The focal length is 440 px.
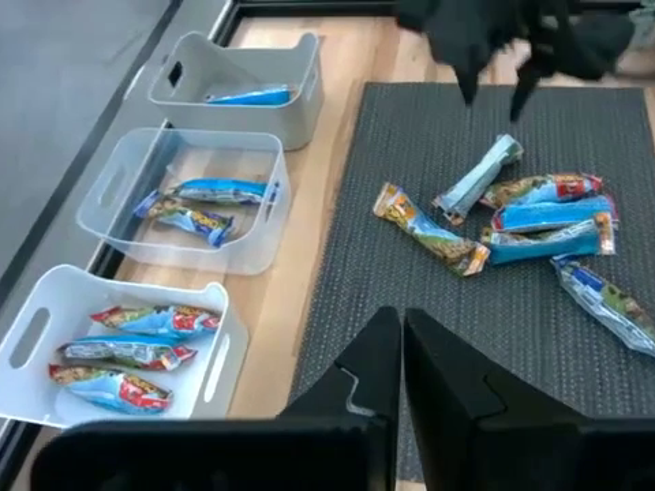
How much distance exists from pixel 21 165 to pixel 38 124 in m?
0.237

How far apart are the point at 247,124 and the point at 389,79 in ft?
0.694

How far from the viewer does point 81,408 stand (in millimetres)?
429

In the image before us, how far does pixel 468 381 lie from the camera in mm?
67

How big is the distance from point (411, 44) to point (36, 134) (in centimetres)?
203.4

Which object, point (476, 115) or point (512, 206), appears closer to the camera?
point (512, 206)

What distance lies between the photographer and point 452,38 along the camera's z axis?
1.022 feet

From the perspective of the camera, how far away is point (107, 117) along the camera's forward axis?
2.038 metres

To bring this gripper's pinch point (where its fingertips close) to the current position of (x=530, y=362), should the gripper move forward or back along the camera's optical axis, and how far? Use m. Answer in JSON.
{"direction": "forward", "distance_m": 0.279}

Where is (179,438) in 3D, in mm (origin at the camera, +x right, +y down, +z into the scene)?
(-12, 15, 36)

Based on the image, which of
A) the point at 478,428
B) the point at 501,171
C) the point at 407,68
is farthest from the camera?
the point at 407,68

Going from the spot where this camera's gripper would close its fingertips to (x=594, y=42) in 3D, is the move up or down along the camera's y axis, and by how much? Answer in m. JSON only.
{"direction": "up", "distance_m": 0.164}

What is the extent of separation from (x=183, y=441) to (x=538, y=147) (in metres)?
0.554

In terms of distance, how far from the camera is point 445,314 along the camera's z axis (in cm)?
42.6

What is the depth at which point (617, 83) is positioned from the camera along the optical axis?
53.3 cm

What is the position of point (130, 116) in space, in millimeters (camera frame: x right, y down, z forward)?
(-865, -569, 2013)

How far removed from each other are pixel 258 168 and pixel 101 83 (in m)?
1.995

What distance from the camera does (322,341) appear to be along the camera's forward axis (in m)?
0.436

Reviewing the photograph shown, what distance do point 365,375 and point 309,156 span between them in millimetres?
512

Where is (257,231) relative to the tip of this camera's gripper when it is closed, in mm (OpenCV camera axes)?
(-86, -34, 332)

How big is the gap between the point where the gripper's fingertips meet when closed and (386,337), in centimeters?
2.3

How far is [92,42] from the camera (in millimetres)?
2352

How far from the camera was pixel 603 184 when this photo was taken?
0.464 meters

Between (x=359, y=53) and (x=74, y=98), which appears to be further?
(x=74, y=98)

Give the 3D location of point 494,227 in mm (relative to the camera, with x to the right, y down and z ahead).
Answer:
(174, -19, 448)

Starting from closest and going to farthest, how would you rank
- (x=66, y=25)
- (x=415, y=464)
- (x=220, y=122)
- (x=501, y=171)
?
1. (x=415, y=464)
2. (x=501, y=171)
3. (x=220, y=122)
4. (x=66, y=25)

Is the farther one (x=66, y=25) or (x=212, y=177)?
(x=66, y=25)
